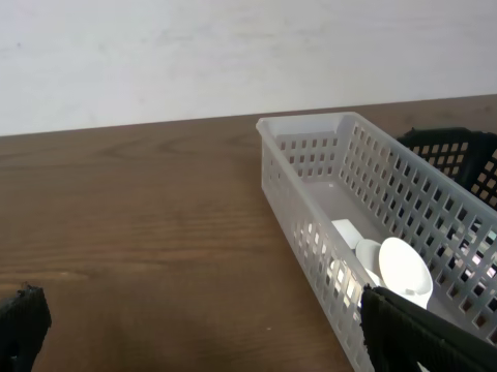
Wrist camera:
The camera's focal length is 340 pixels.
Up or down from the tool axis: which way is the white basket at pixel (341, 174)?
down

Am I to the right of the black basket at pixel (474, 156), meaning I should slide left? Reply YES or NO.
NO.

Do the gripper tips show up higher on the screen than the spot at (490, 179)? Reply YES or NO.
NO.

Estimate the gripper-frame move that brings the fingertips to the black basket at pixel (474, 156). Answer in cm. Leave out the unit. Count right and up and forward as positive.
[30.5, -6.1, 27.7]

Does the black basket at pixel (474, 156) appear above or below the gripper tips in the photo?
Above.

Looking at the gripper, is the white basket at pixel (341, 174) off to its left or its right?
right

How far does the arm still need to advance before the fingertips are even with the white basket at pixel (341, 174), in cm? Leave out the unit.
32.3

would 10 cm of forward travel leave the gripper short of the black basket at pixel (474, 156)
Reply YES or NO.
YES.

